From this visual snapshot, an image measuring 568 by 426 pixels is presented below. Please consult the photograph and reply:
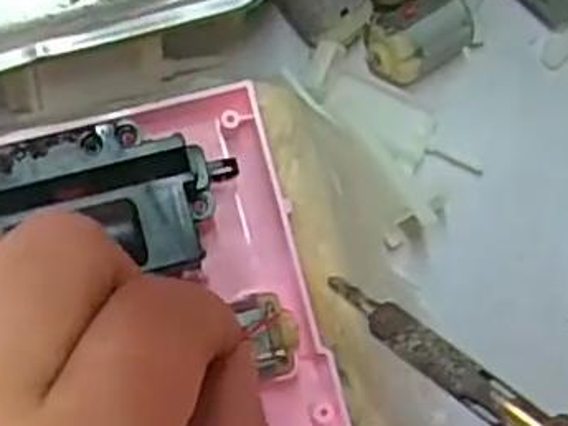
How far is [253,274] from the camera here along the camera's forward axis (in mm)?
234

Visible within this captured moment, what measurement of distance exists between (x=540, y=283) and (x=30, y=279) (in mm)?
170

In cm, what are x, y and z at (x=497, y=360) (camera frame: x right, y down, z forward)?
(6.3, 4.3, 27.3)

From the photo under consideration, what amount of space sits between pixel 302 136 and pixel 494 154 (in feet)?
0.237

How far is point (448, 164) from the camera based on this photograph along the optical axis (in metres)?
0.276

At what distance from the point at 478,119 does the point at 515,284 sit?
0.165 feet

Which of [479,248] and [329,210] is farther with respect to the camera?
[479,248]

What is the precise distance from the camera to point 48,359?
5.94 inches

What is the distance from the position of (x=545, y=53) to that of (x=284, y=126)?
9.7 centimetres

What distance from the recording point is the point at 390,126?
0.272 meters

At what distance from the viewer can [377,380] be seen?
0.741 feet

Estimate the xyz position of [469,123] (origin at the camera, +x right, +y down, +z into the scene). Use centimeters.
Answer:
(5.5, -2.6, 27.8)

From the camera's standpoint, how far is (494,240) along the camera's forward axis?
27.9 centimetres

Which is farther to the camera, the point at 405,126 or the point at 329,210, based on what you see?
the point at 405,126

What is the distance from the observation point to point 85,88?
0.253m

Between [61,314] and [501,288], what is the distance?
158mm

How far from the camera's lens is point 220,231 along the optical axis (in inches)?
9.33

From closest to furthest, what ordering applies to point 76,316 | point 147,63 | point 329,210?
1. point 76,316
2. point 329,210
3. point 147,63

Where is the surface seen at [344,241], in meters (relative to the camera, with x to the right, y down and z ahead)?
(0.015, 0.007, 0.235)

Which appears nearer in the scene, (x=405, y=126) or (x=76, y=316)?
(x=76, y=316)

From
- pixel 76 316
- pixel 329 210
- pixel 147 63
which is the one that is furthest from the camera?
pixel 147 63

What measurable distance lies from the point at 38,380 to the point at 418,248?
148 mm

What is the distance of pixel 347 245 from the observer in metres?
0.235
